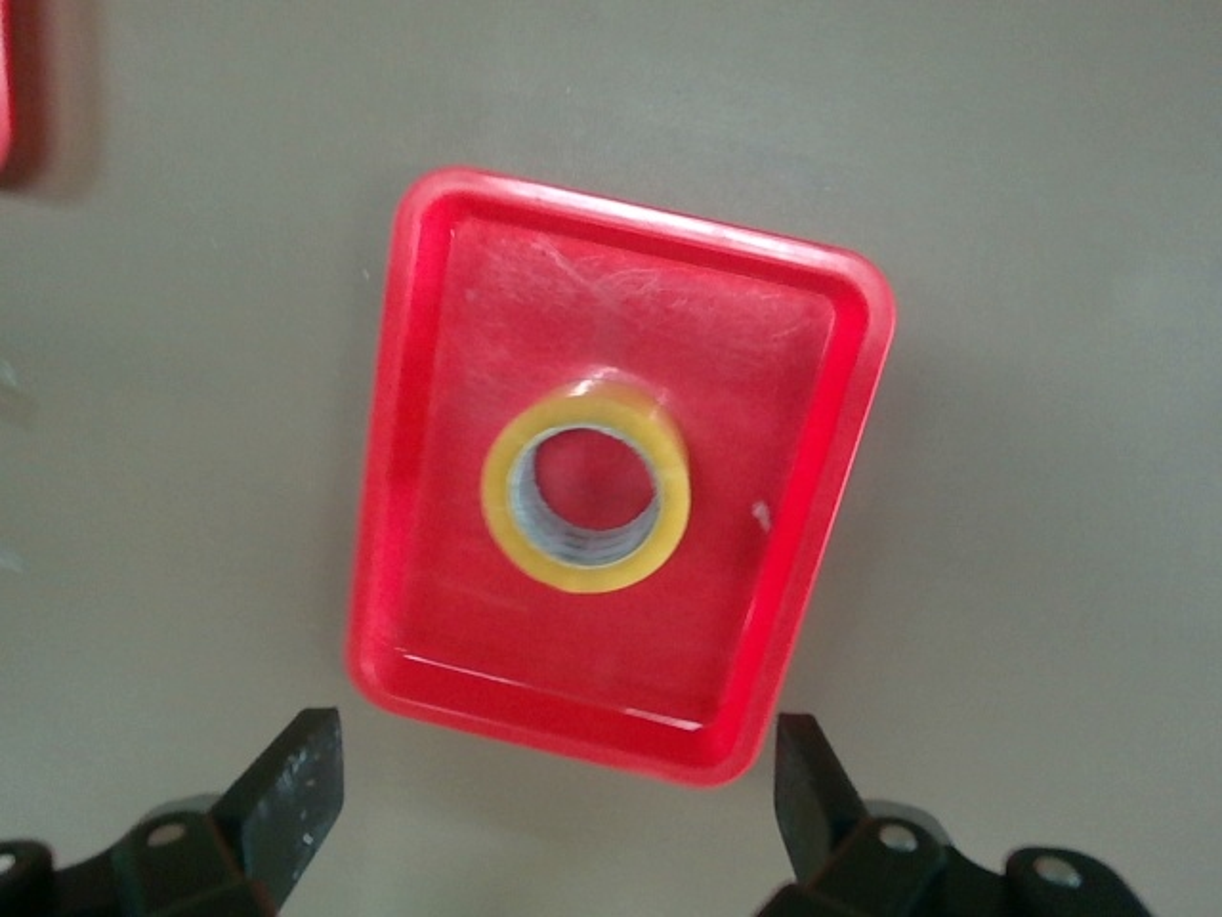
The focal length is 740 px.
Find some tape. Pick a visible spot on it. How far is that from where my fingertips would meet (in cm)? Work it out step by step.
Where the fingertips would meet: at (567, 730), depth ≈ 16.4 cm
Tape: at (575, 558), depth ≈ 41.8 cm
Forward = object depth - fingertip depth = 41.8 - 16.4 = 25.4 cm
Right of the fingertips ≈ -1.2 cm
Down from the fingertips ≈ -0.5 cm
Straight-line distance = √(forward² + right² + down²) = √(25.4² + (-1.2)² + (-0.5)²) = 25.4 cm
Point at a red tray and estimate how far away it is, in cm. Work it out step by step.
Position in the image: (527, 287)
Edges: (539, 748), (658, 212)
Apparent span = √((658 - 539)² + (748 - 212)²) = 549 px
True span ≈ 32.9 cm
Depth = focal length · true span / apparent span = 740 · 32.9 / 549 = 44.3 cm
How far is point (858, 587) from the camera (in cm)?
44.8
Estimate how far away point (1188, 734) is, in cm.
45.3
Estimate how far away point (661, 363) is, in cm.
42.0
